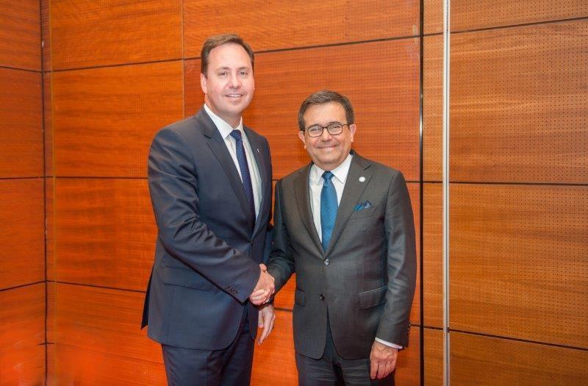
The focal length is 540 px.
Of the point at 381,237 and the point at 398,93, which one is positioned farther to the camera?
the point at 398,93

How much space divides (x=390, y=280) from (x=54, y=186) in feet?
9.28

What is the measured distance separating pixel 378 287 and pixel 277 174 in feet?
4.50

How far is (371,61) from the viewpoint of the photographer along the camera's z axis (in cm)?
290

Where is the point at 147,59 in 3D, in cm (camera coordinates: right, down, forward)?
(-95, -86, 349)

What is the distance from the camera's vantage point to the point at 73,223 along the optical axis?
380 cm

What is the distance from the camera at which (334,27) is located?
2.98m

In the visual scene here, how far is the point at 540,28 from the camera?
2453 millimetres

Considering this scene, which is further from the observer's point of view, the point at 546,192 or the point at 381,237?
the point at 546,192

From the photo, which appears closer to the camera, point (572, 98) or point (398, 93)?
point (572, 98)

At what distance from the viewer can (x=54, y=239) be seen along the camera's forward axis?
3869 mm

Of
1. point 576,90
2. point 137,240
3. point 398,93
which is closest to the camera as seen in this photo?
point 576,90

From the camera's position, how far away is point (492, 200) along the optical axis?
2604 mm

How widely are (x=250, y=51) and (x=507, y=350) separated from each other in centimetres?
185

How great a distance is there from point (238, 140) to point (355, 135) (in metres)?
0.96

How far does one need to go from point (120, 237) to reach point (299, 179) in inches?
77.1

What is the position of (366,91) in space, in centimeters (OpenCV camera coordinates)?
(39, -55, 292)

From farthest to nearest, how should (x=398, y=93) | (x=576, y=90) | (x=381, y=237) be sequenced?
(x=398, y=93) > (x=576, y=90) > (x=381, y=237)

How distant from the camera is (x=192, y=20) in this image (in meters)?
3.35

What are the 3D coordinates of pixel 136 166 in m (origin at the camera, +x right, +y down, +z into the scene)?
(-1.04, -0.17, 3.57)

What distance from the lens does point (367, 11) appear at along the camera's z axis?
114 inches

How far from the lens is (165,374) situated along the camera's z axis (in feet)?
11.7

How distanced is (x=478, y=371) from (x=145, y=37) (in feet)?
9.12
